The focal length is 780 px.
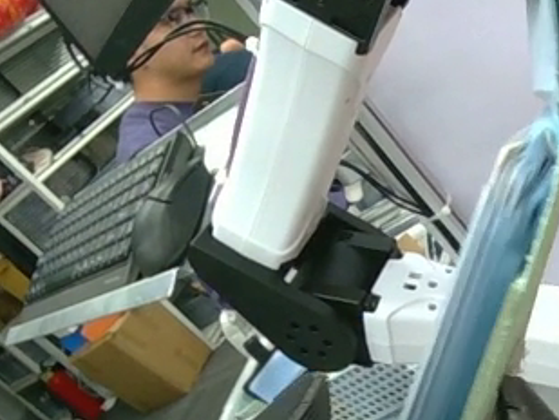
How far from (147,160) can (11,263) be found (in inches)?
159.98

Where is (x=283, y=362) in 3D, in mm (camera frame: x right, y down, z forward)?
(6, 185, 951)

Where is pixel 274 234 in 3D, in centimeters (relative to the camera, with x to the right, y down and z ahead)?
(-0.1, 1.5, 47.0)

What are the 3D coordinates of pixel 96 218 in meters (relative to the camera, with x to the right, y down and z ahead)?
(-0.165, 0.010, 0.784)

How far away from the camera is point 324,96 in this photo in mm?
401

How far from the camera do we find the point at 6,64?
14.743ft

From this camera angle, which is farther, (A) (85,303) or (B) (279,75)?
(A) (85,303)

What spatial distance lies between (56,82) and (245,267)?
4.176 meters

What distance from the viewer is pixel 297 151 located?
0.428m

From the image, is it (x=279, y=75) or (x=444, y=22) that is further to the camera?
(x=444, y=22)

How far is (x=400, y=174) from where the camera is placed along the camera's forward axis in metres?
0.771

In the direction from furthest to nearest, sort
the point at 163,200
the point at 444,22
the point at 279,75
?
1. the point at 444,22
2. the point at 163,200
3. the point at 279,75

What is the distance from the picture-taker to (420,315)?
0.466 meters

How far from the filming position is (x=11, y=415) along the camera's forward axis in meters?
4.498

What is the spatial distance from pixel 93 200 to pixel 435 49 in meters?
0.371

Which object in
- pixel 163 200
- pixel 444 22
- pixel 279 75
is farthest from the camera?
pixel 444 22

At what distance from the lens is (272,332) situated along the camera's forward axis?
508mm

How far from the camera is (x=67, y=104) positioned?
14.932 ft

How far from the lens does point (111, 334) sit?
399.5 cm

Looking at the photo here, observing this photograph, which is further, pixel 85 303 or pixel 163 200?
pixel 85 303

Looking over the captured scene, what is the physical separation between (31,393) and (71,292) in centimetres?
412.4

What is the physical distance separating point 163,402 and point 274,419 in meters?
4.290

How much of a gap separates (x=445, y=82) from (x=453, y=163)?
86 mm
